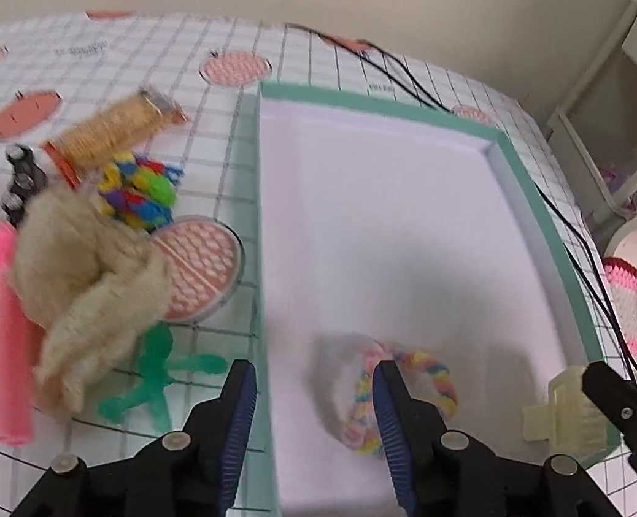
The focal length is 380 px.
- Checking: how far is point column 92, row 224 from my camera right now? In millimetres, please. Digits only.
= 148
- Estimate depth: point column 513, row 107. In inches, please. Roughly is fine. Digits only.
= 17
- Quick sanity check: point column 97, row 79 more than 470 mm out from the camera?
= no
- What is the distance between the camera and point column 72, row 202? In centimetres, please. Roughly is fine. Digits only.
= 14
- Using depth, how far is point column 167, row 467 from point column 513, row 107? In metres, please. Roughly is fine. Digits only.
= 0.53
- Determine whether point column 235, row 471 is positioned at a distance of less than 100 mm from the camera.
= yes
